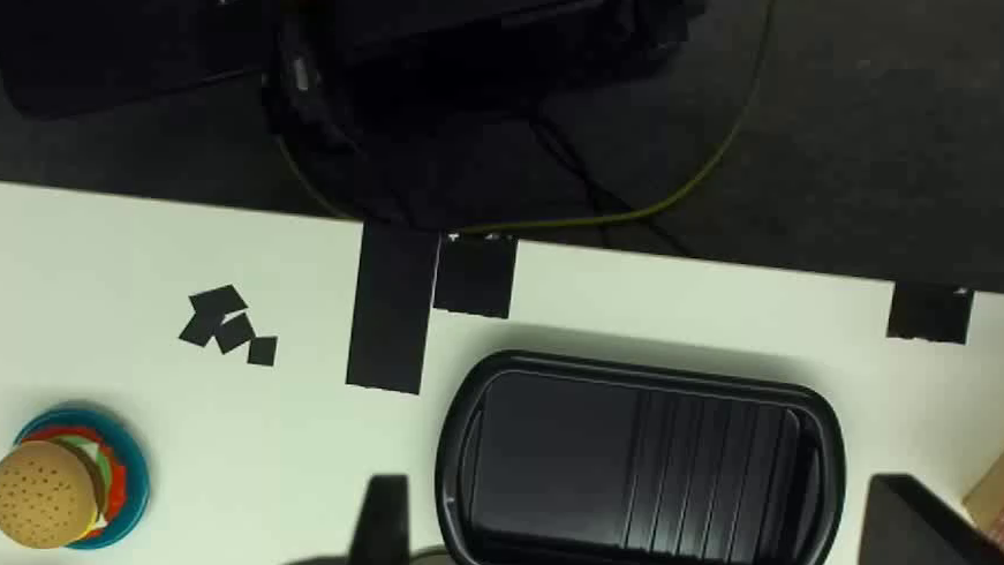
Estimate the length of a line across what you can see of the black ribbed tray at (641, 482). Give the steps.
Physical size ≈ 25.6 cm
Edge pixels: (438, 458), (841, 508)
Apparent size = √((841 - 438)² + (508 - 458)²) = 406 px
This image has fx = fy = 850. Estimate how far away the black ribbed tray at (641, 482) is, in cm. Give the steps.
Distance from the camera = focal length · physical size / apparent size = 850 · 25.6 / 406 = 53.6 cm
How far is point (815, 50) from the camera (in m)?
1.264
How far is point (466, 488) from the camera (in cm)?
55.8
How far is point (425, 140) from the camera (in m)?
1.312
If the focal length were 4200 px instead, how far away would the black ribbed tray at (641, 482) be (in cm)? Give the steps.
Distance from the camera = focal length · physical size / apparent size = 4200 · 25.6 / 406 = 264.8 cm
